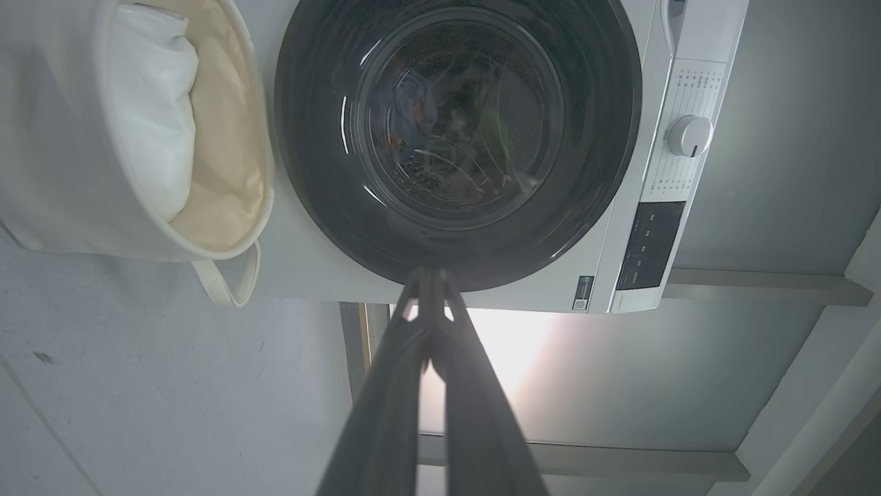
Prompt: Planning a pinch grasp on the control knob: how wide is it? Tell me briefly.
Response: Roughly 5.7cm.

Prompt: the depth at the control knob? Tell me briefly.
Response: Its depth is about 43.9cm.

